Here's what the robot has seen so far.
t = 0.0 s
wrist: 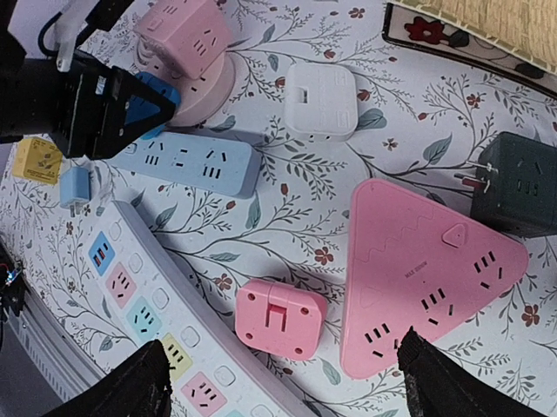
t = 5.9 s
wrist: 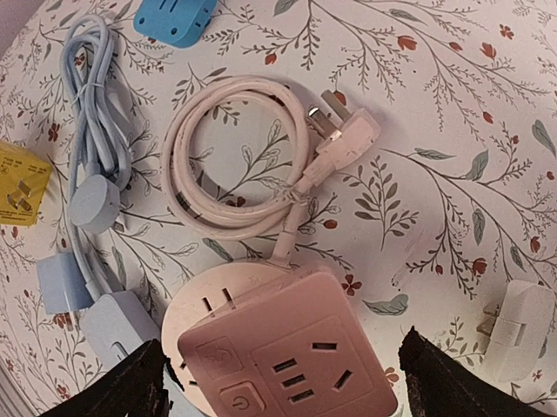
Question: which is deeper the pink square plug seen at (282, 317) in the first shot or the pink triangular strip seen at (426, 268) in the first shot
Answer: the pink square plug

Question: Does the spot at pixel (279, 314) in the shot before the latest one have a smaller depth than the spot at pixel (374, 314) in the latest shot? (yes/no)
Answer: no

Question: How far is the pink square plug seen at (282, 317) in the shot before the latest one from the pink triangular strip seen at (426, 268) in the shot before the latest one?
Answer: about 4.1 inches

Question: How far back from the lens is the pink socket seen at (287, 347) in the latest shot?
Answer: about 3.4 inches

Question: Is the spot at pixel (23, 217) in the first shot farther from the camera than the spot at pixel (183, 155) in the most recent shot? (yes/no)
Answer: yes

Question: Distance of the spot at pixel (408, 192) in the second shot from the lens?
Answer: about 6.8 inches

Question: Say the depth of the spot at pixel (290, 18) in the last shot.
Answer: about 7.7 inches

